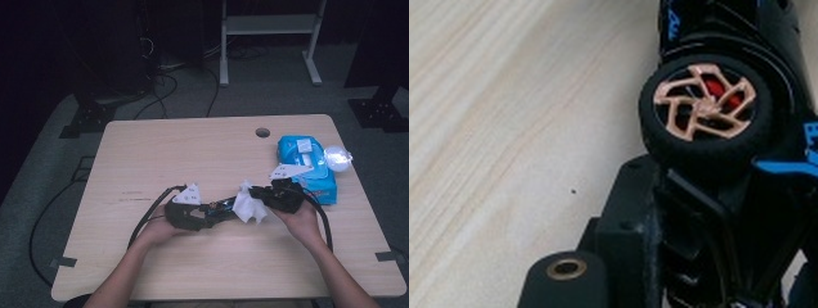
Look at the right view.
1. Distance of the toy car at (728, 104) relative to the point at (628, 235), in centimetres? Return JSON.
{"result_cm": 3.3}
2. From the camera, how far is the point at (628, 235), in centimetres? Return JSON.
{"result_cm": 7.2}
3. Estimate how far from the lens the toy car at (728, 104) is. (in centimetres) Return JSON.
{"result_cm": 8.8}
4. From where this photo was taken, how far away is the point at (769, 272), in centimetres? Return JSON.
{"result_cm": 8.0}
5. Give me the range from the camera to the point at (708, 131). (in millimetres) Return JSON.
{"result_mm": 86}
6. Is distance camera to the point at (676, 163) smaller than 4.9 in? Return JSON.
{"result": true}
